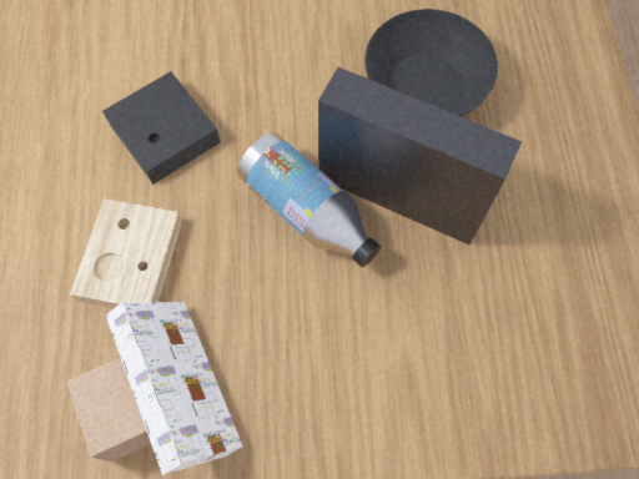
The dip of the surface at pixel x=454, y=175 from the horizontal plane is 90 deg.
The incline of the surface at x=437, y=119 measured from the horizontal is 0 deg.
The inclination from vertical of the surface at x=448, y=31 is 32 deg.
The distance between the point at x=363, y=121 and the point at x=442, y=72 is 24.2 centimeters.
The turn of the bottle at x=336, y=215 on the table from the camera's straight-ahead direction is 45 deg.
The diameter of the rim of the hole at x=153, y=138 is 1.3 centimeters.
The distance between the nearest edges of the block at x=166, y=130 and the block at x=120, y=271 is 3.6 centimeters.
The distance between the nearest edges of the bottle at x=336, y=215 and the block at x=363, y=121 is 0.6 centimeters.
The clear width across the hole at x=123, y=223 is 1.3 centimeters.
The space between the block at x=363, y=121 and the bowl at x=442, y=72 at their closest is 4.8 centimeters.
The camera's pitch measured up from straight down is 22 deg.
